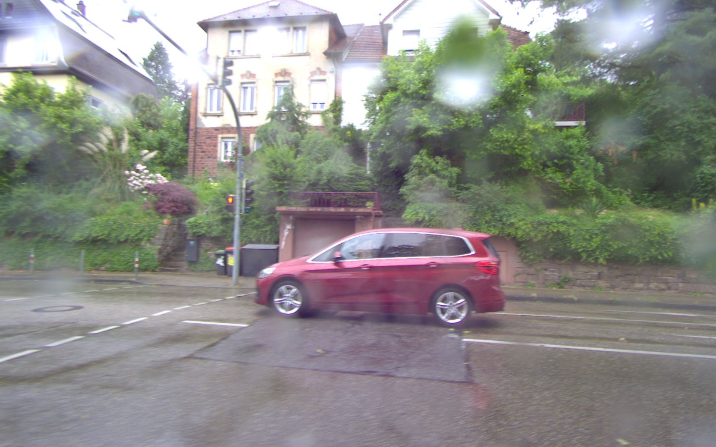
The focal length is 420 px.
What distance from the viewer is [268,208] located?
56.8 feet

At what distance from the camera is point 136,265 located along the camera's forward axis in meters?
16.7

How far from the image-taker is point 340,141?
62.7 feet

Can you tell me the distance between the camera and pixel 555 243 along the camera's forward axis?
45.4ft

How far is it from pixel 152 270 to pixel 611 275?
16.5 meters

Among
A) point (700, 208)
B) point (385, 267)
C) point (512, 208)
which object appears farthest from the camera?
point (700, 208)

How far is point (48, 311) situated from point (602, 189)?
23032mm

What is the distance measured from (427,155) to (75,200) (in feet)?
48.1

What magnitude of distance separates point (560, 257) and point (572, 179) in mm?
4794

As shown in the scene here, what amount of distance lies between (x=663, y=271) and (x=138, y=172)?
2036 cm

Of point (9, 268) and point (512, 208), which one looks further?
point (9, 268)

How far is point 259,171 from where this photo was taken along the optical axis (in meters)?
15.8

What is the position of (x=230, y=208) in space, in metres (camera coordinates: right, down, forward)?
(-4.25, -0.48, 14.06)

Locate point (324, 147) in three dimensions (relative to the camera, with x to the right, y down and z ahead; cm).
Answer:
(-148, -317, 1844)

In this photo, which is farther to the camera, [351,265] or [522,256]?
[522,256]

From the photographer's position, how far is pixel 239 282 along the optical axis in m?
13.7

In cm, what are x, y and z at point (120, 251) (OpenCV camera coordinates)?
(-961, 109, 1688)

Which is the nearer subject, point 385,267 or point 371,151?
point 385,267

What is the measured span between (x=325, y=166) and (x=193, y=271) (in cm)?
662

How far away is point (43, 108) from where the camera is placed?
1759 centimetres

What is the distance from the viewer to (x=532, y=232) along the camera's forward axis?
13905mm

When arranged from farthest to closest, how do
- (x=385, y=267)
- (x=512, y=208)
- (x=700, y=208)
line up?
(x=700, y=208)
(x=512, y=208)
(x=385, y=267)

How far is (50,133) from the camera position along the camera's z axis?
58.8 ft
